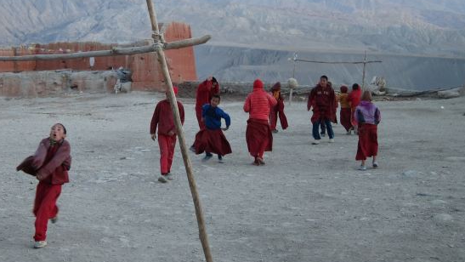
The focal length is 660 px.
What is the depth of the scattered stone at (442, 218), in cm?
646.1
